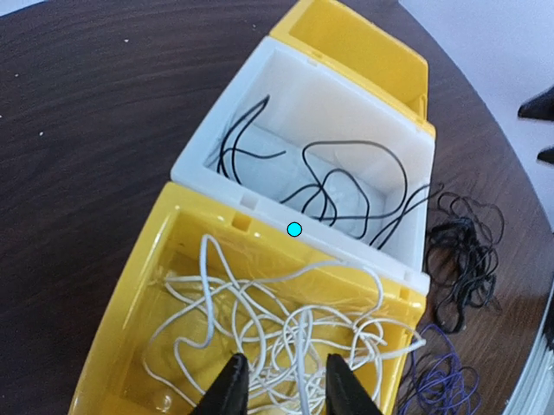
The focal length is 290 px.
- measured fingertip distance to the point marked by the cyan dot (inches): 2.2
